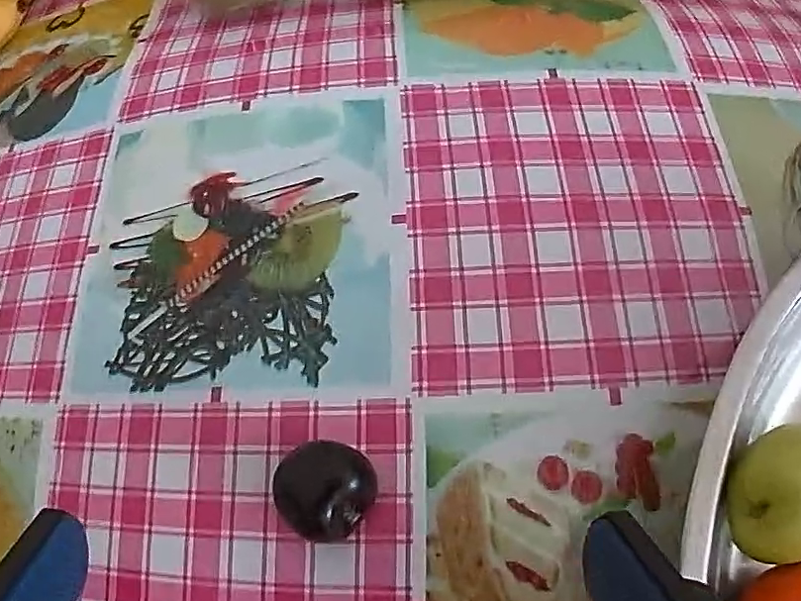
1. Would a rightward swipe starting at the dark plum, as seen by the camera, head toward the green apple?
yes
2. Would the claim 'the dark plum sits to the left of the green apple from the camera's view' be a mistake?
no
